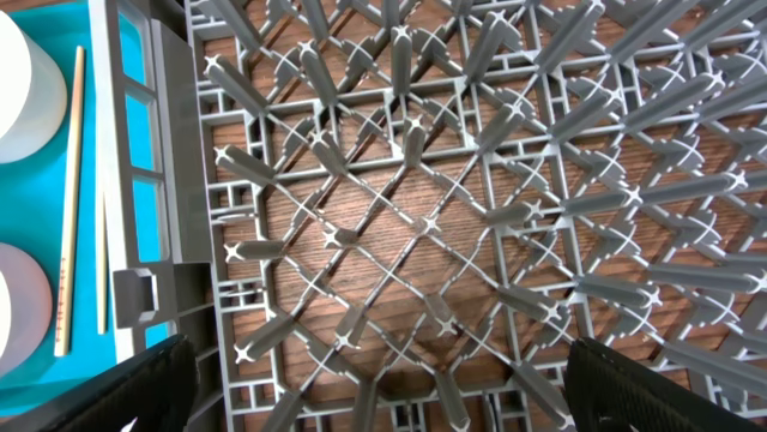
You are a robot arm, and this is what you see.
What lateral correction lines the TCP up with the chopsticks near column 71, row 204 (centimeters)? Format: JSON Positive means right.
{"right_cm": -23.9}

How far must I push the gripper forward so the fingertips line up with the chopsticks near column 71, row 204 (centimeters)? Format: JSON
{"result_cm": 19.9}

